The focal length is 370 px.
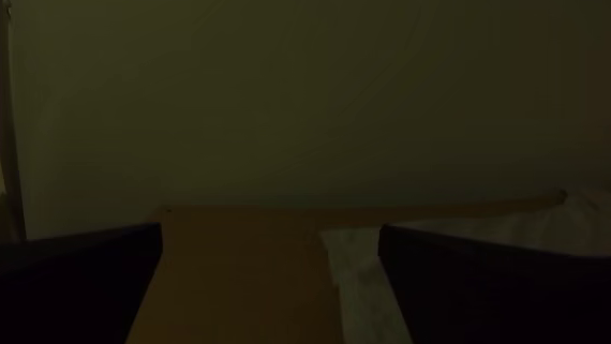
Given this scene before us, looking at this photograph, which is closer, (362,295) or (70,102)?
(362,295)

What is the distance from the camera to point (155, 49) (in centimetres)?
53.8

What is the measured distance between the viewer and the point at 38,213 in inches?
24.87

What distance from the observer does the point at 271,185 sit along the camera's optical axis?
0.596 m

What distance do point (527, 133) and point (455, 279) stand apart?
24.35 inches

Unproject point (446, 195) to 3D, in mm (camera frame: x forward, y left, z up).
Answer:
(597, -239, -43)

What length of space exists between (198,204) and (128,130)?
17.6 centimetres

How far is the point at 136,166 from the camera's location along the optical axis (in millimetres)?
592

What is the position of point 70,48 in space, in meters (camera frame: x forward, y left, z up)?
(0.536, 0.416, 0.214)

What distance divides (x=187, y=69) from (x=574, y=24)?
0.698 metres

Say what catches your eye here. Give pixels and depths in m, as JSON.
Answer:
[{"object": "shirt", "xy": [362, 295], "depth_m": 0.328}]

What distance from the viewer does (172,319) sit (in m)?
0.289

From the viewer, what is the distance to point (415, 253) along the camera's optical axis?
8.9 cm

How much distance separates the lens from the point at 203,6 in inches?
20.43

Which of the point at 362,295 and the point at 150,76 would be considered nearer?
the point at 362,295

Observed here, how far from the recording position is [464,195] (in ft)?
1.957

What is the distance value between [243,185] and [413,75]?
0.322 metres
